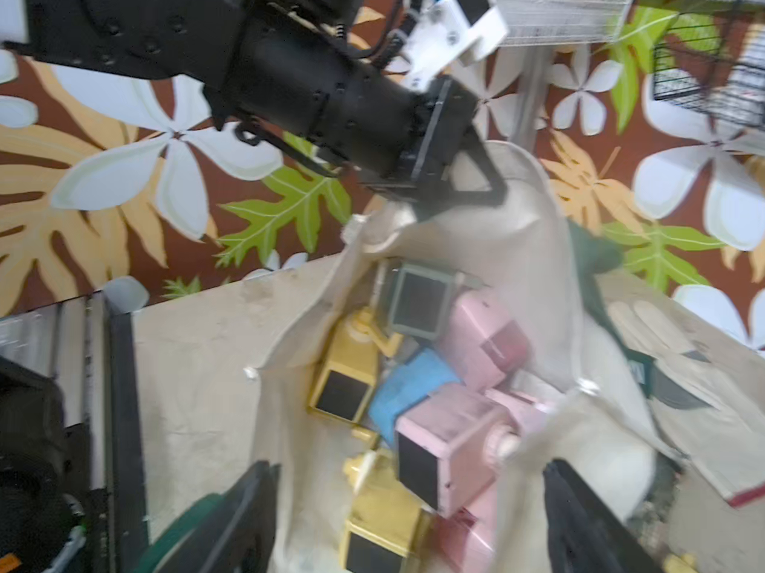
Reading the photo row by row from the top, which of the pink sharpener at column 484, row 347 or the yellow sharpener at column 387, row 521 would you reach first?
the pink sharpener
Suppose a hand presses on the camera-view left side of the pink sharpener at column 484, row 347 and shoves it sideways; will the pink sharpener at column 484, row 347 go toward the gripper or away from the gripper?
away from the gripper
